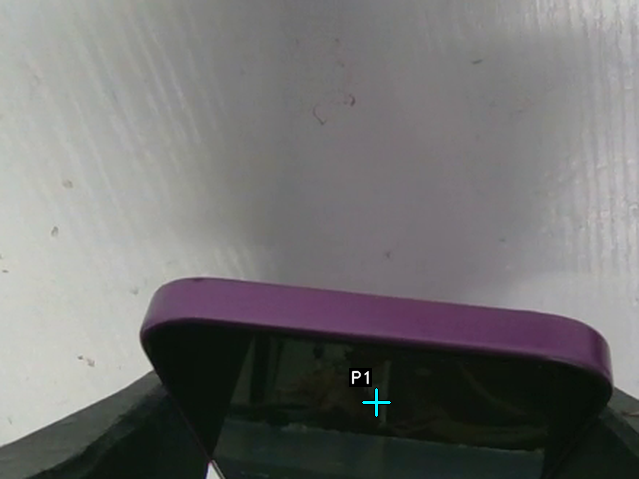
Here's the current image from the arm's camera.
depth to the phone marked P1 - 10 cm
